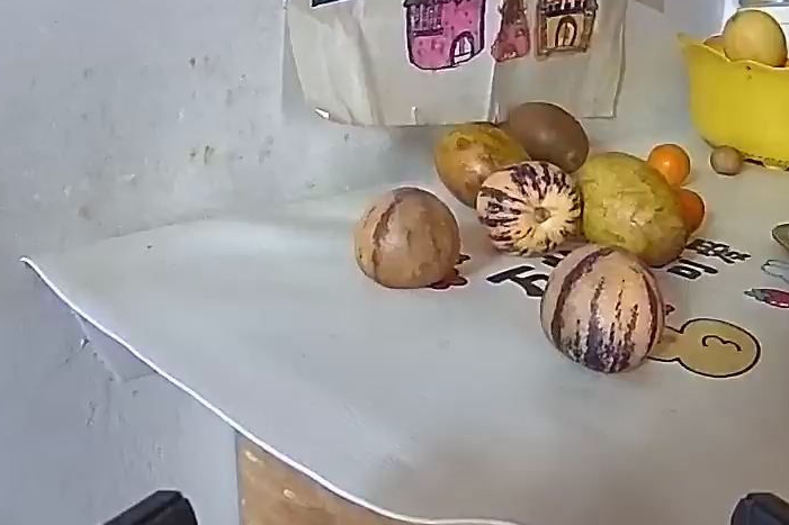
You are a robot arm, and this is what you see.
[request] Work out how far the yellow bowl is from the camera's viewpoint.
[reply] The depth is 68.6 cm.
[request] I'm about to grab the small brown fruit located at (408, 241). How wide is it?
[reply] Roughly 4.7 cm.
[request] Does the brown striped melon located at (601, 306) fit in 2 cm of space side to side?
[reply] No.
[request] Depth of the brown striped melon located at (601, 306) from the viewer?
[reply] Depth: 30.9 cm.
